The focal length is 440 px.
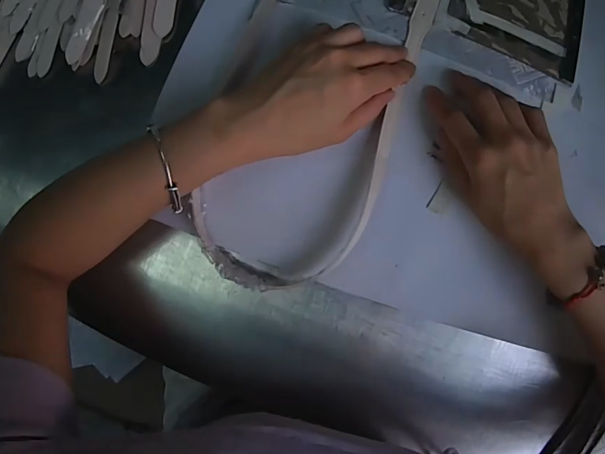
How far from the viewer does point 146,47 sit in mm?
359

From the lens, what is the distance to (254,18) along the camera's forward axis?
352 millimetres

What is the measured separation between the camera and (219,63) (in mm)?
352

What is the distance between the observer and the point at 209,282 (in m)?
0.354

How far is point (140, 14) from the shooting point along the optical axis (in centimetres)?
36.2

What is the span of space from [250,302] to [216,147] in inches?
5.29

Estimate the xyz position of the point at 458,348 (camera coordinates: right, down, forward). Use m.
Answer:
(0.128, 0.104, 0.339)

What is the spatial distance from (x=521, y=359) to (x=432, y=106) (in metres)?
0.234

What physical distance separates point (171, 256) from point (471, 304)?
255 mm

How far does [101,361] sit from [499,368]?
1115mm

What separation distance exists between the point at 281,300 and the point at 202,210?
0.097 metres

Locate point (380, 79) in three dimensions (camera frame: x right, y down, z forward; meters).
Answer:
(0.056, -0.108, 0.301)

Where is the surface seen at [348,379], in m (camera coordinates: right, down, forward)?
(0.037, 0.130, 0.352)

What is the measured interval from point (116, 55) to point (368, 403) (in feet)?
1.299

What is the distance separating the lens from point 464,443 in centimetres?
34.5

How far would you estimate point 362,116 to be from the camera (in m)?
0.320

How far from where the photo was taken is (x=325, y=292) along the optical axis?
34.7cm

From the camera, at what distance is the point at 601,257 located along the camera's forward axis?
26.3cm
